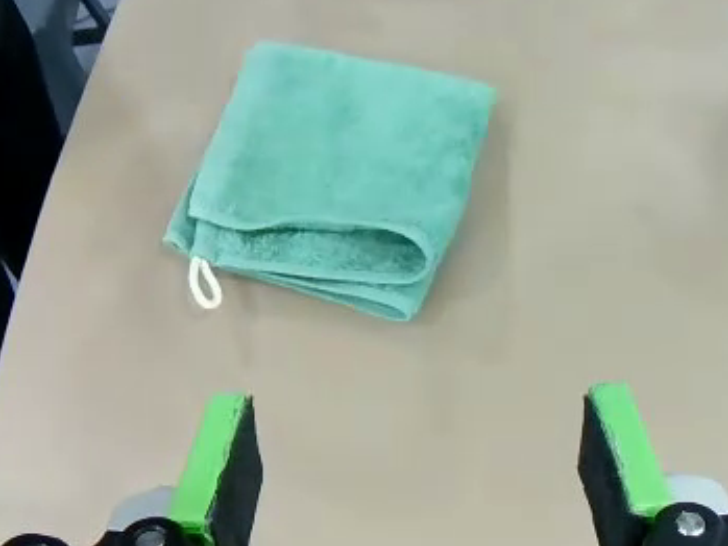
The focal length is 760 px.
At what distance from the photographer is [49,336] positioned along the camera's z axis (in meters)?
0.468

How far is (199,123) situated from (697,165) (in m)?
0.355

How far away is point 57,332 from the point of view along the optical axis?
47.0 cm

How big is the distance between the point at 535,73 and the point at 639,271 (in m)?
0.169

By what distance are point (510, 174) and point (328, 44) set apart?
0.174 m

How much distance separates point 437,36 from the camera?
21.57 inches

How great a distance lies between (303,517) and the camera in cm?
41.1

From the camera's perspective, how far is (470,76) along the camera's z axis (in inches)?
20.89

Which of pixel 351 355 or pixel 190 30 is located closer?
pixel 351 355

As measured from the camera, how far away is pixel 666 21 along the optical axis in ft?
1.783

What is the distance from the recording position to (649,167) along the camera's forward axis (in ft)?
1.607

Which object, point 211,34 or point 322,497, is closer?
point 322,497

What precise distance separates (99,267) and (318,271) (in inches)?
5.95

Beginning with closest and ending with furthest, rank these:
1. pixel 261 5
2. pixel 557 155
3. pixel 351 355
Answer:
pixel 351 355 < pixel 557 155 < pixel 261 5

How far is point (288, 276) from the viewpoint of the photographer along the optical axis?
46.6 cm

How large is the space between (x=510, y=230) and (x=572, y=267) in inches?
1.85

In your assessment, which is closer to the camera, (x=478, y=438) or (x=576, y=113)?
(x=478, y=438)

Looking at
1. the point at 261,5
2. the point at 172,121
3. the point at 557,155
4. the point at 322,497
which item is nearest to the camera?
the point at 322,497

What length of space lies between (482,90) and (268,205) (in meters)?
0.164

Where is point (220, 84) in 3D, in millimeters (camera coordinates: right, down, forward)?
(-108, -138, 543)

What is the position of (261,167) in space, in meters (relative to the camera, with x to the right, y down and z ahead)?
(-0.069, -0.070, 0.505)

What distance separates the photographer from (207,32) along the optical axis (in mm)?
566

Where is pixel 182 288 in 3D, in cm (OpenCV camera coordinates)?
(-11.6, 1.1, 47.6)
